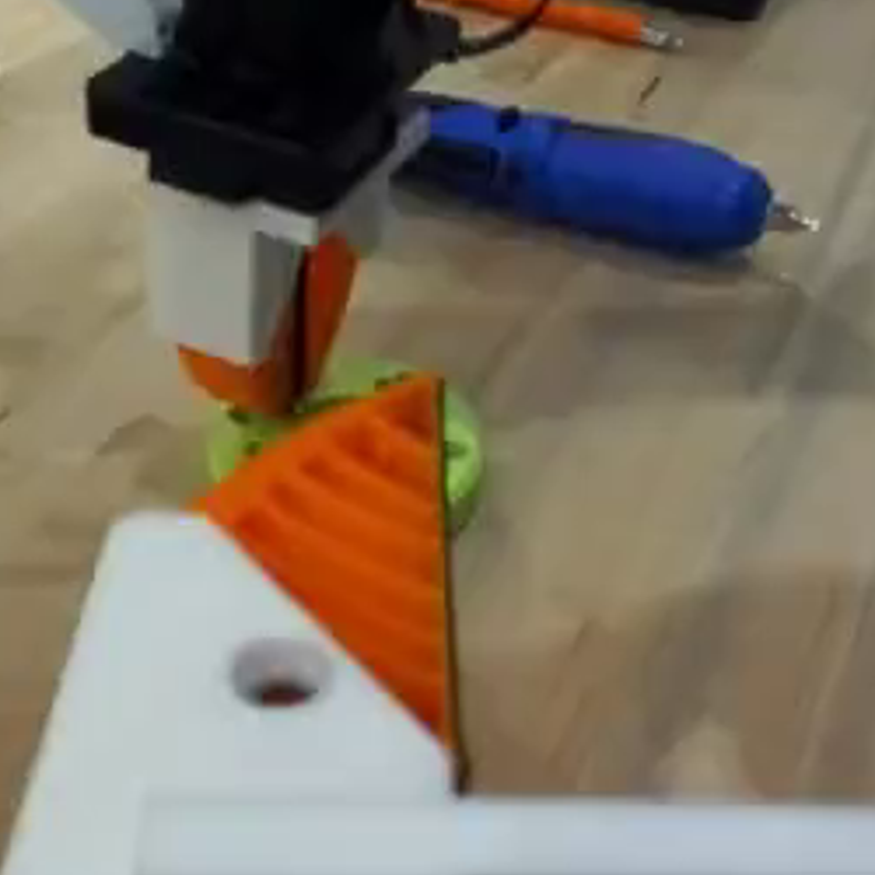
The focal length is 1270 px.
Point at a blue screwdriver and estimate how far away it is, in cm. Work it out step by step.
Location: (635, 187)
Edge pixels: (600, 235), (624, 129)
Apparent size = √((624 − 600)² + (235 − 129)²) = 109 px
Physical size ≈ 4.6 cm
Depth = focal length × physical size ÷ apparent size = 1270 × 4.6 ÷ 109 = 53.6 cm
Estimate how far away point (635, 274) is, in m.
0.538
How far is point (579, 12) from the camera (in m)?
0.740
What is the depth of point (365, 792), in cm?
11.8
